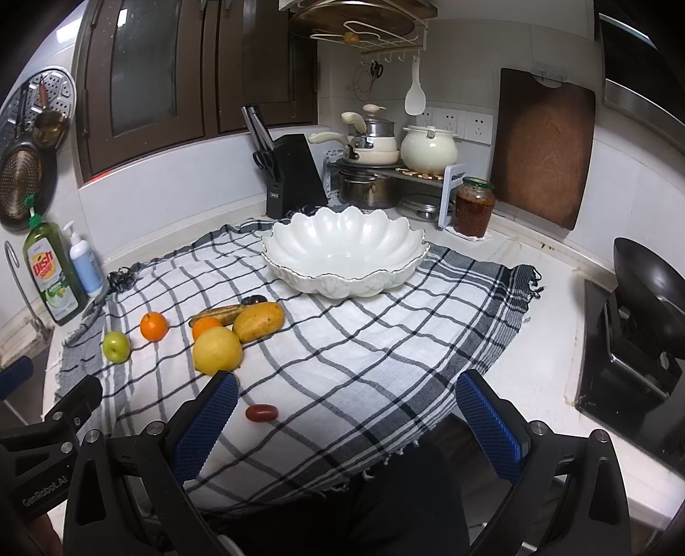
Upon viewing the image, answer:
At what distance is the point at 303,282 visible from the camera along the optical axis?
1.172 feet

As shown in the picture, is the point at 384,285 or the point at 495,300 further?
the point at 495,300

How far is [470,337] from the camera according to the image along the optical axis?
0.336 metres

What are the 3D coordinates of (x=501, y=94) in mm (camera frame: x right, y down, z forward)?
(405, -522, 450)

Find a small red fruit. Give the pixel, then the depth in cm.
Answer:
(261, 412), 23.7 cm

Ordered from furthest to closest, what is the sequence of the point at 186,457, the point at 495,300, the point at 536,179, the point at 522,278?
the point at 536,179, the point at 522,278, the point at 495,300, the point at 186,457

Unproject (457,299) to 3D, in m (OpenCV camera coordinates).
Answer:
(0.181, 0.009, 0.404)

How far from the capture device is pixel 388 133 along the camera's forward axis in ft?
2.176

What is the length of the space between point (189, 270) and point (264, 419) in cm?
38.7

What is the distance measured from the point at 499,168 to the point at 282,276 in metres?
0.625

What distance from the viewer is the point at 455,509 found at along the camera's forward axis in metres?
0.240

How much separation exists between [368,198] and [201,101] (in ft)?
1.892

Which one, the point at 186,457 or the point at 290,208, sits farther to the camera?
the point at 290,208

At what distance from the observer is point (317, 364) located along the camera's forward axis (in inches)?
12.06

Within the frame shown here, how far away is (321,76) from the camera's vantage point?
668mm

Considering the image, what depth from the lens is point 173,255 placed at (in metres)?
0.536

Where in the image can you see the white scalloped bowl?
(407, 240)

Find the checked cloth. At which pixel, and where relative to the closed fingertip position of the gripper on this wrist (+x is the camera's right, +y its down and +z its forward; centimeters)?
(385, 342), offset (5.0, 2.6, 20.6)

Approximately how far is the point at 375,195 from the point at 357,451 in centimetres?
66.6

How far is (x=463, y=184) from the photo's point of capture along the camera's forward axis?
1.899 ft
